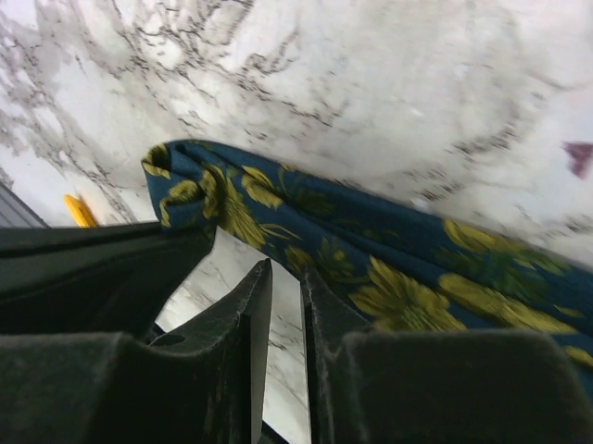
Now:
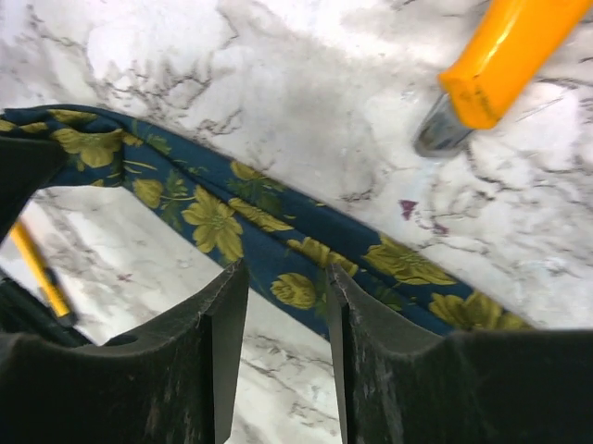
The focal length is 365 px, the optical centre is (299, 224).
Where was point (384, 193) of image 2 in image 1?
[536, 134]
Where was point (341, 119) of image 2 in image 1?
[457, 16]
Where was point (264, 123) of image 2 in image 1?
[332, 45]
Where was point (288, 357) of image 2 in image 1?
hidden
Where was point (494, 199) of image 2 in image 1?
out of view
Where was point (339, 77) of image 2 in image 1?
out of view
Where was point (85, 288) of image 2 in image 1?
hidden
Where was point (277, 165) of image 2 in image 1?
[353, 107]
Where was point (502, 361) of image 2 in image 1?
on the gripper
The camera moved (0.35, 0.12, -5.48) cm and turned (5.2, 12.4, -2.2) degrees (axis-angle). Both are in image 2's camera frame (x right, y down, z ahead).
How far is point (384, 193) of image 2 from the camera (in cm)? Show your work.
Match in image 1: (536, 134)
Lens distortion: small
With the camera's turn undone = (536, 134) rotated by (-5.2, -12.4, 2.2) degrees = (436, 183)
Shift in x = 436 − 384 = 52 px
Pixels from centre = 436 − 299 = 137 px
Depth = (focal length × move right − pixels from centre × move ahead) / shift = (365 × 0.35 − 137 × (-5.48)) / 52 = (127.75 − (-750.76)) / 52 = 878.51 / 52 = 16.9 cm
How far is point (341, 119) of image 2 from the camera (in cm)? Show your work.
Match in image 1: (457, 16)
Lens distortion: small
With the camera's turn undone = (457, 16) rotated by (-5.2, -12.4, 2.2) degrees = (372, 74)
Shift in y = 74 − 119 = -45 px
Pixels from centre = 74 − 224 = -150 px
Depth = (focal length × move down − pixels from centre × move ahead) / shift = (365 × 0.12 − (-150) × (-5.48)) / (-45) = (43.8 − 822) / (-45) = -778.2 / (-45) = 17.3 cm
